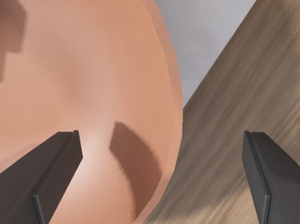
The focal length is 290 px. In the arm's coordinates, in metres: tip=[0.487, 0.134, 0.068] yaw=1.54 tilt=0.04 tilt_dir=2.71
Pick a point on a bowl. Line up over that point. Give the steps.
Bowl: at (73, 73)
Spot straight below the gripper: (165, 115)
Gap right in the picture ≈ -0.039 m
Gap up in the picture ≈ 0.023 m
Picture right, in the arm's axes = (cos(yaw), sin(yaw)) = (cos(1.54), sin(1.54)) = (0.031, 1.000)
Picture up, in the arm's axes = (-sin(yaw), cos(yaw)) = (-1.000, 0.031)
Move = gap right · picture right + gap up · picture up = -0.039 · (0.031, 1.000) + 0.023 · (-1.000, 0.031) = (-0.024, -0.038) m
Goal = tip + move = (0.487, 0.134) + (-0.024, -0.038) = (0.463, 0.096) m
Length of the move = √((-0.024)² + (-0.038)²) = 0.045 m
Lined up to begin with (within 0.02 m)? 0.045 ≥ 0.02, so no
